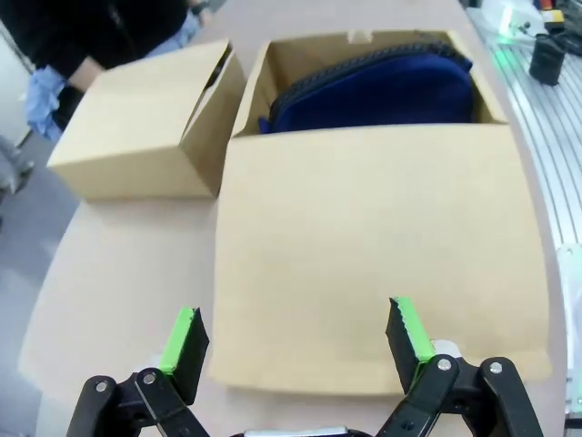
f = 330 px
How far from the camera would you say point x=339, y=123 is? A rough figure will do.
About 30 cm from the camera.
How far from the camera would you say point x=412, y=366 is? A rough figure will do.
About 10 cm from the camera.
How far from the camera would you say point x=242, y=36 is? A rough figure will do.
About 59 cm from the camera.
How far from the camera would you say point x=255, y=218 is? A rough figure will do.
About 25 cm from the camera.
